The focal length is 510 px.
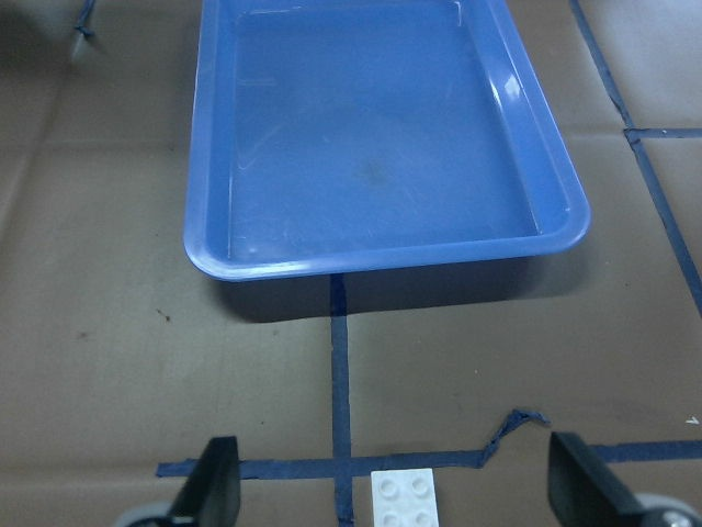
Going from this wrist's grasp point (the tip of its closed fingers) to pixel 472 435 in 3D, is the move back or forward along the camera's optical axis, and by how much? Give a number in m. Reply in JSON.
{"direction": "forward", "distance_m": 0.127}

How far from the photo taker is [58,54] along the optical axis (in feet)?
1.528

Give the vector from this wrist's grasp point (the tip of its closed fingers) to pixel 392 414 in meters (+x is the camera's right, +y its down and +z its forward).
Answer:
(0.009, 0.029, 0.134)

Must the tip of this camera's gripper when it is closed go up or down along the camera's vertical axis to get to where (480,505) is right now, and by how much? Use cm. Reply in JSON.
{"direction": "down", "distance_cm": 7.0}

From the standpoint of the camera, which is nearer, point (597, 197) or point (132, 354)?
point (132, 354)

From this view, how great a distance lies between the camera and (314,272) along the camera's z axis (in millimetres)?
308

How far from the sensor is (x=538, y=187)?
0.367 metres

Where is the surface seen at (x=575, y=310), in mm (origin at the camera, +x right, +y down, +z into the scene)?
(140, 32, 327)

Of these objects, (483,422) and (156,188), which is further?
(156,188)

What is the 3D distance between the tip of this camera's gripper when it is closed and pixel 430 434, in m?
0.137

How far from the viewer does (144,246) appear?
0.355 metres

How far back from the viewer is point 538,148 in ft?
1.214

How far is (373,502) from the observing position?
0.827ft

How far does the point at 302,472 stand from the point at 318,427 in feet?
0.083

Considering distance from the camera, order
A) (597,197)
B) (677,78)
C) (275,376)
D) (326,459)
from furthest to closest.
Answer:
(677,78)
(597,197)
(275,376)
(326,459)

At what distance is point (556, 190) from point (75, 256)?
335 mm

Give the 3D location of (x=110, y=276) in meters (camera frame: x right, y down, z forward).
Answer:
(-0.167, 0.011, 0.342)

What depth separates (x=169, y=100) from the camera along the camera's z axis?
43.3cm

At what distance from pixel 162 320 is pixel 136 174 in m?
0.131

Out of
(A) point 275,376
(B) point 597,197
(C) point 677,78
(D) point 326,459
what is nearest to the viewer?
(D) point 326,459

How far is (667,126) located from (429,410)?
0.310m

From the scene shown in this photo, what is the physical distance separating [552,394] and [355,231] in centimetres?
16.4

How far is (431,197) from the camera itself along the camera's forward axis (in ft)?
1.229

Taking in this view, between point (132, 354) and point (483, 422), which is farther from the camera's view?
point (132, 354)

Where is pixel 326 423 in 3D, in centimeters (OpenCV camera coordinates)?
(-1.8, 9.4, 29.1)

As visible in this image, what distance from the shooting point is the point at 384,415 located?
29.3cm

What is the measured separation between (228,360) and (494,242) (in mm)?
180
